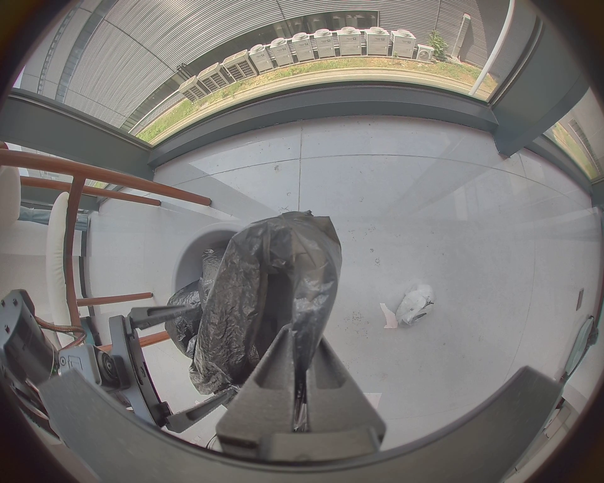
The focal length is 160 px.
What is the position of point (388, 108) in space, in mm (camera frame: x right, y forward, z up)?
(239, 335, 366)

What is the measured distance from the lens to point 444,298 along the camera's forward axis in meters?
0.315

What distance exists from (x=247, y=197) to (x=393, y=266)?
43.7 centimetres

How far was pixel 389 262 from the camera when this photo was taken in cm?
35.8

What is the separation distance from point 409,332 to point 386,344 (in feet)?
0.219

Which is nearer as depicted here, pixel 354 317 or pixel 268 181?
pixel 354 317

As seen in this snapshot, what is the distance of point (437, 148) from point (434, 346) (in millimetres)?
535

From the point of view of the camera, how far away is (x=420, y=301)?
273 millimetres

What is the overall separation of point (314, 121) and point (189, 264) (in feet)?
1.603

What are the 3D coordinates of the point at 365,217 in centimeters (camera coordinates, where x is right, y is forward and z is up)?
(15.5, 37.7, 5.9)

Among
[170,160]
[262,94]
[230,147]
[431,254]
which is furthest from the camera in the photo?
[170,160]

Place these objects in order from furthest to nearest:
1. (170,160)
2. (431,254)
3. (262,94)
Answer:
(170,160) > (262,94) > (431,254)

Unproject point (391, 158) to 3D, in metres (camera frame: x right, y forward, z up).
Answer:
(0.234, 0.364, 0.219)

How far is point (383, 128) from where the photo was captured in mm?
369

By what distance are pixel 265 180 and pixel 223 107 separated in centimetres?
32.9

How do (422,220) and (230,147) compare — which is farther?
(230,147)

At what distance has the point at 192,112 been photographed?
0.428 metres

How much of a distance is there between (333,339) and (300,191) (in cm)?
39.9

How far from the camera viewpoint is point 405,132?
35.3 centimetres

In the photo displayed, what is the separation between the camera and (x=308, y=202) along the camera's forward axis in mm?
415

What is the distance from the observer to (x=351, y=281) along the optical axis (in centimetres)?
37.9

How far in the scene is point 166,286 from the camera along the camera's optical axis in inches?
21.57

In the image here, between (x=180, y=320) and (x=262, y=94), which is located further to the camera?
(x=262, y=94)
